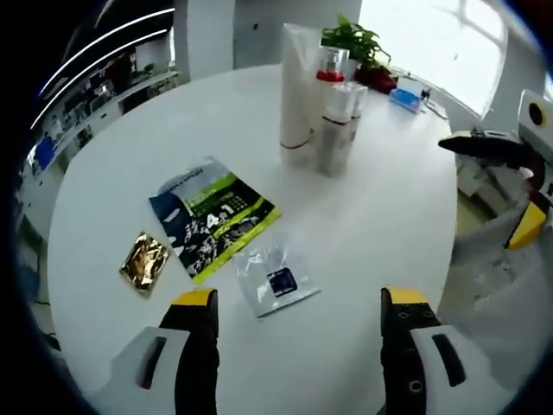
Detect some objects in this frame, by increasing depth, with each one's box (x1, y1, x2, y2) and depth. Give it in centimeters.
1. clear plastic packet: [233, 240, 320, 317], 15.7 cm
2. black and green packet: [149, 157, 282, 284], 18.9 cm
3. clear plastic bottle: [315, 84, 357, 176], 19.1 cm
4. white tube: [279, 23, 321, 165], 20.9 cm
5. blue box: [390, 88, 422, 113], 53.3 cm

